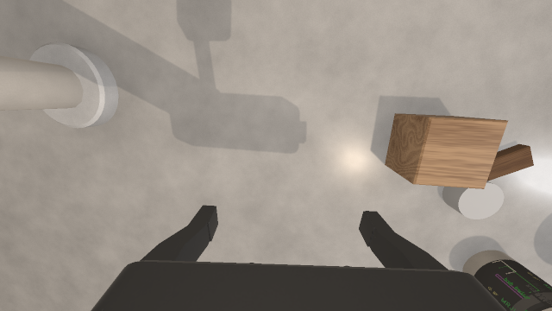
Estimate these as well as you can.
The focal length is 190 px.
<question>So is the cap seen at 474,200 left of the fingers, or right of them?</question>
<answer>right</answer>
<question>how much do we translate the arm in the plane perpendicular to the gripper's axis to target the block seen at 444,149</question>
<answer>right by 12.8 cm, then up by 2.5 cm</answer>
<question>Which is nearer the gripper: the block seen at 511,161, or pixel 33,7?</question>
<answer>the block seen at 511,161</answer>
